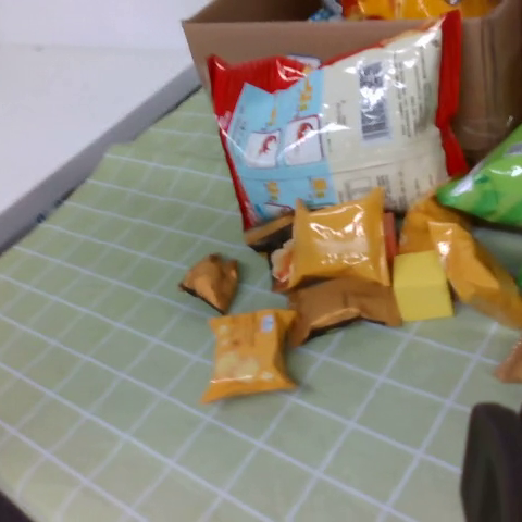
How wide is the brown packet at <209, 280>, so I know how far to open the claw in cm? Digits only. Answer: 3.9
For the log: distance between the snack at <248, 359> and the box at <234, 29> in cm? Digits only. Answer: 28.9
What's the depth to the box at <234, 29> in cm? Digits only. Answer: 56.3
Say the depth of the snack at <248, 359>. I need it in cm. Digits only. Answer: 45.1
